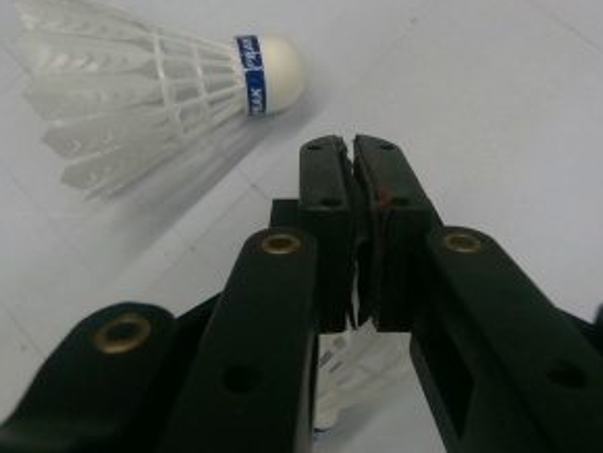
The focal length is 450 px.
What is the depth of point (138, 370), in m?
0.055
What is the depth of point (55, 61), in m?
0.114
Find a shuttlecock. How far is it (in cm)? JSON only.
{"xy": [136, 84], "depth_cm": 12.4}
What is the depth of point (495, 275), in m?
0.072
